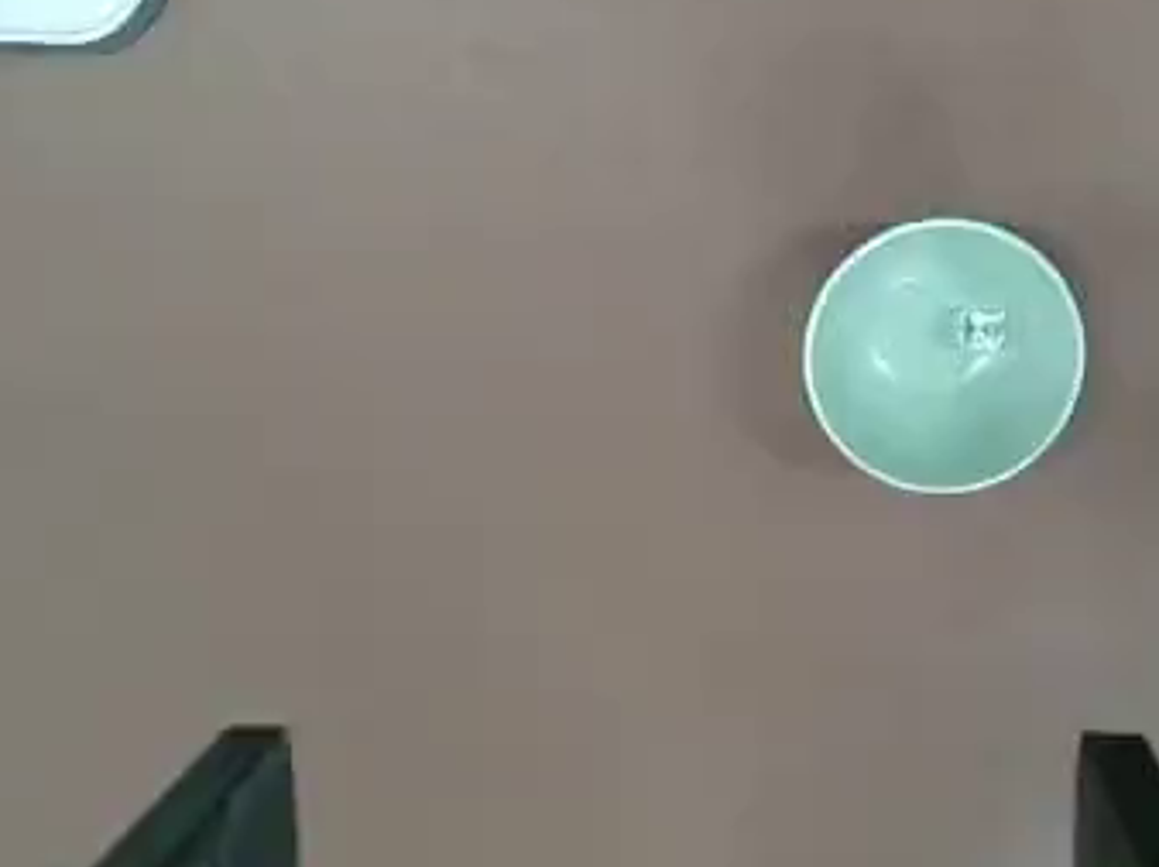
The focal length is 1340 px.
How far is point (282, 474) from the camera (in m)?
0.642
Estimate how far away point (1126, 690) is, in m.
0.652
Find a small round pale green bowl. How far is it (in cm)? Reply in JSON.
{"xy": [944, 340], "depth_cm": 61.4}
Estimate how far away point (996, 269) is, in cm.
59.7
